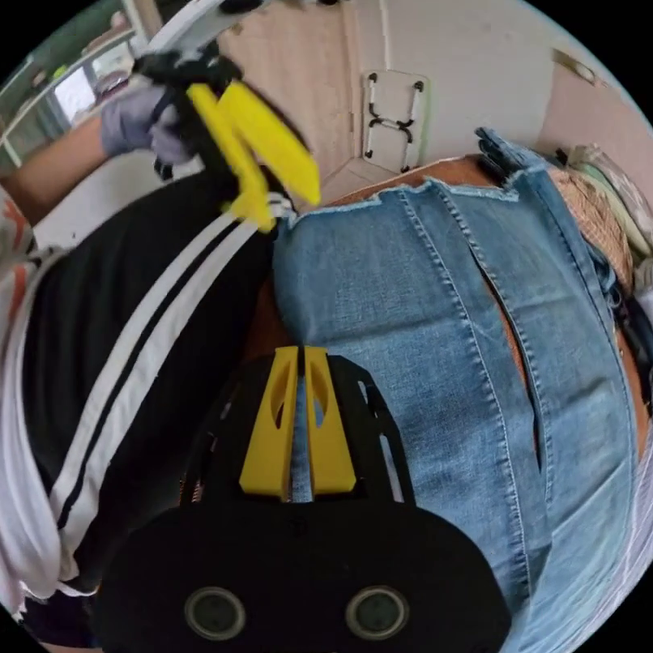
What's the camera's distance to the surface at (x=450, y=424) in millimeters?
167 millimeters.
what depth is the surface at (x=324, y=275) at
(Unit: millimeters)
255 millimeters.
camera distance: the surface at (x=437, y=475) less than the blue jeans at pixel (x=440, y=347)? Reply YES or NO.
YES.
